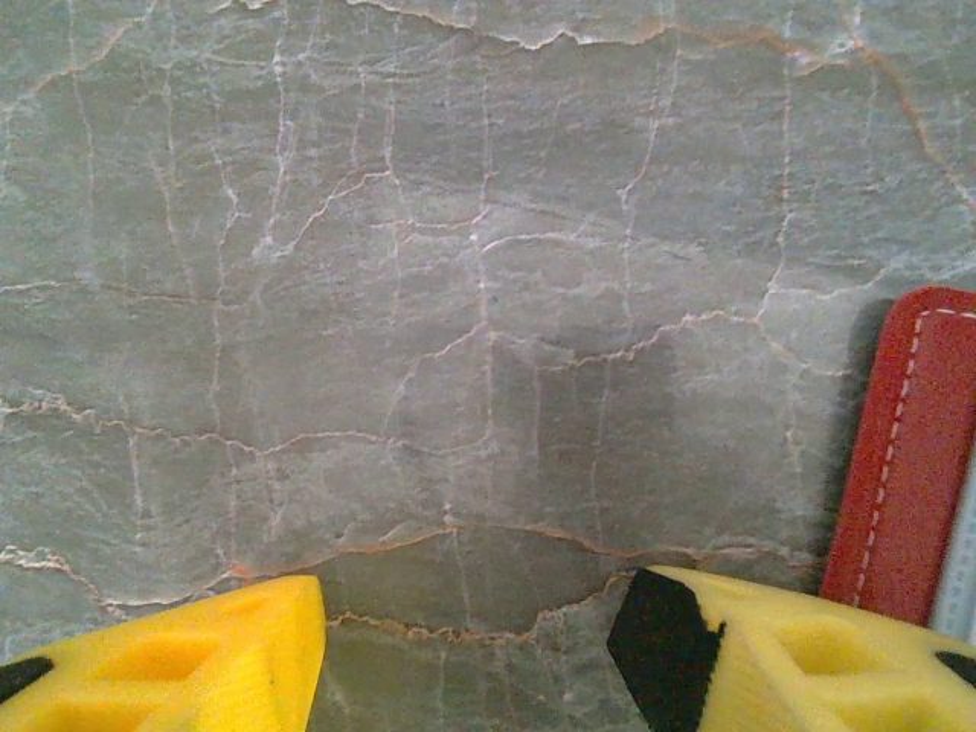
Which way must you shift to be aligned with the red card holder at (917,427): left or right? Right
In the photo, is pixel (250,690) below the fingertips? Yes
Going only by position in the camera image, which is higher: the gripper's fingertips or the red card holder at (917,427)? The red card holder at (917,427)
